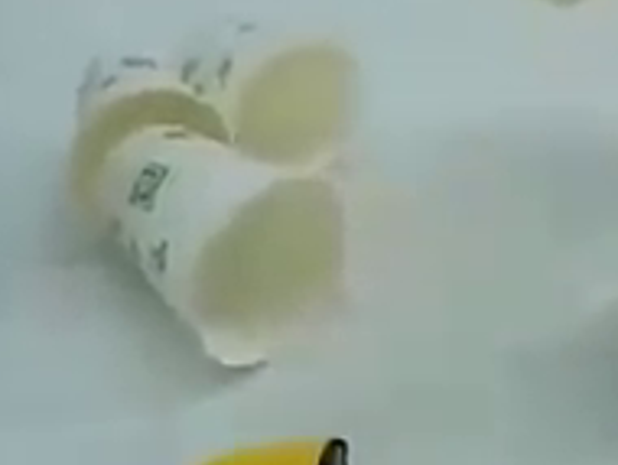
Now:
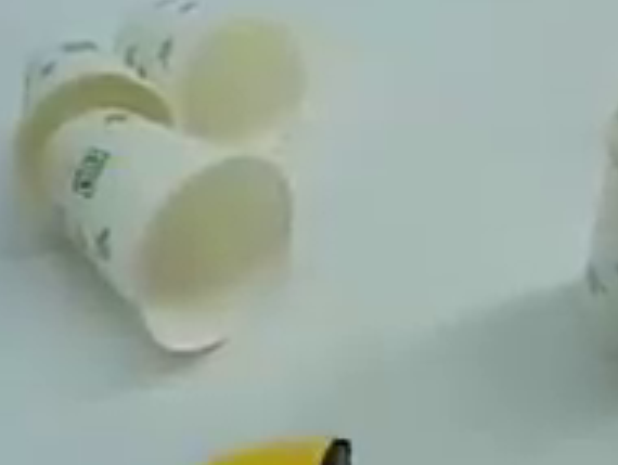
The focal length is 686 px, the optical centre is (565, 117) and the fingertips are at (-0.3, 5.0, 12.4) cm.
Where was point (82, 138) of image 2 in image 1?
[141, 152]
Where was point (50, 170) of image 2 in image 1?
[106, 182]
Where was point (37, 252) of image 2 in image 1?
[88, 261]
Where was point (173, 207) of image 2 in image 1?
[233, 227]
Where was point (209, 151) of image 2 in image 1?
[267, 171]
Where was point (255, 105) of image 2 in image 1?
[313, 129]
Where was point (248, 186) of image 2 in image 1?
[307, 212]
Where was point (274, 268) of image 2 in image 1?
[327, 289]
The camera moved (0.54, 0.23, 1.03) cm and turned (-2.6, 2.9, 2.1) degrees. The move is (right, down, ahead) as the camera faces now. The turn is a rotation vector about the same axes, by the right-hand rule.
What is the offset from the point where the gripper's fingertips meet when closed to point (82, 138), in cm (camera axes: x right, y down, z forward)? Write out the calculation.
In image 1: (141, 152)
Lens distortion: too large to triangulate
Depth by eye ≈ 20.3 cm
Right of the camera ≈ -17.4 cm
Down from the camera ≈ 0.8 cm
From the fingertips = (right, down, depth) − fingertips = (-17.4, 0.8, 20.3) − (-0.3, 5.0, 12.4) = (-17.1, -4.2, 7.9) cm
Between the fingers? no
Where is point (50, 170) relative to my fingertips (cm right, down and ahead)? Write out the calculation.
In image 1: (106, 182)
Lens distortion: too large to triangulate
Depth by eye ≈ 20.3 cm
Right of the camera ≈ -19.3 cm
Down from the camera ≈ 2.0 cm
From the fingertips = (right, down, depth) − fingertips = (-19.3, 2.0, 20.3) − (-0.3, 5.0, 12.4) = (-19.0, -3.0, 7.9) cm
Between the fingers? no
